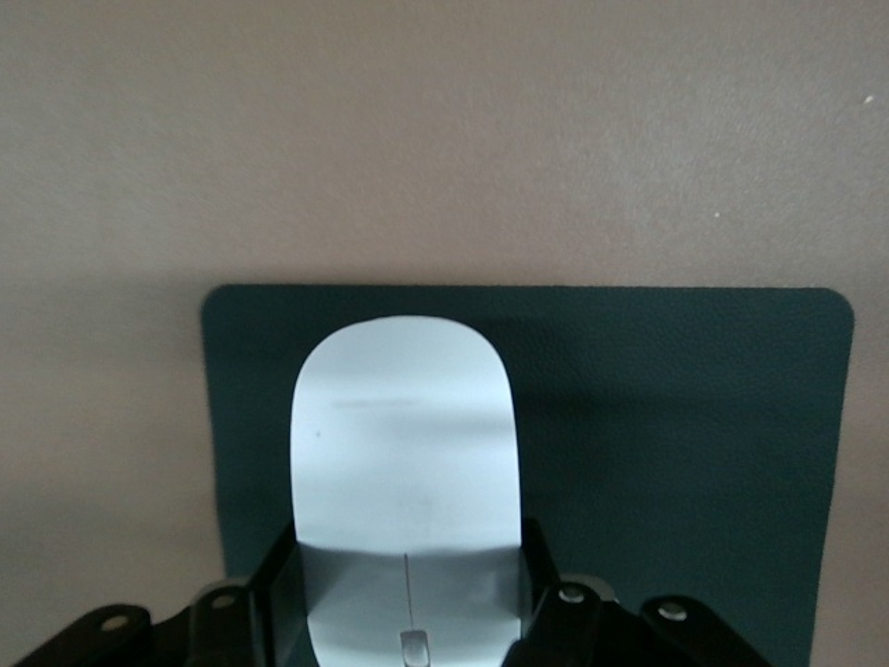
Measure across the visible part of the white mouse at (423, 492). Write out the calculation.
Real size ~ 6.0 cm
Edge pixels: (293, 497), (520, 489)
Size in the image = sqrt((520 - 293)**2 + (497 - 489)**2) = 227 px
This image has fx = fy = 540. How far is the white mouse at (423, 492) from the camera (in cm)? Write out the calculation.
Depth = focal length * real size / size in the image = 540 * 6.0 / 227 = 14.3 cm
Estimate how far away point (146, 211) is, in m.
0.175
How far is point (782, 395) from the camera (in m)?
0.168
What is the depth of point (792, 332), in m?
0.164
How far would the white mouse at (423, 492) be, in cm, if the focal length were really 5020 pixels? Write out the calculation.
Depth = focal length * real size / size in the image = 5020 * 6.0 / 227 = 132.7 cm
